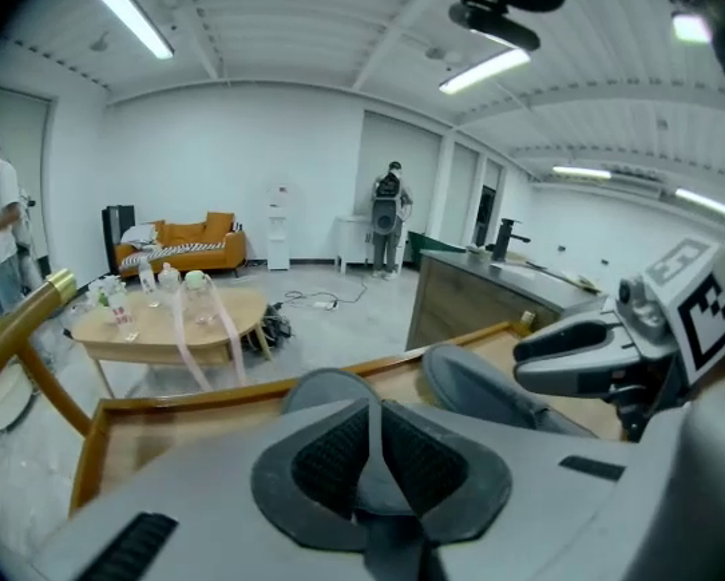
If you measured from the camera, would point 428,155 or point 281,206 be closer? Answer: point 281,206
Estimate the real-world distance between point 281,206 and point 234,218. Give it in feet. Leave out the unit. Answer: 2.4
How far away does point 234,218 sit from the point where this was shot? Give it in feet. Leave out the unit. Answer: 8.2
does point 391,198 sit closer to the lens than point 319,226 does Answer: yes
